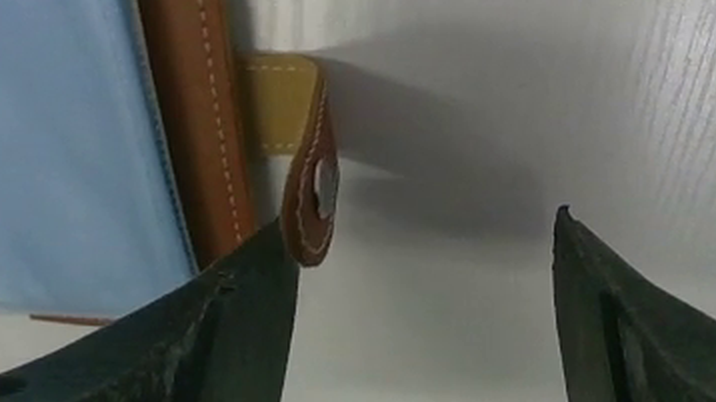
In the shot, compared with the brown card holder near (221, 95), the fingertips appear lower.
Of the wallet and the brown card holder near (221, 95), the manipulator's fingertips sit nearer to the brown card holder.
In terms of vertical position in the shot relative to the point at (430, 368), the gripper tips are further up.
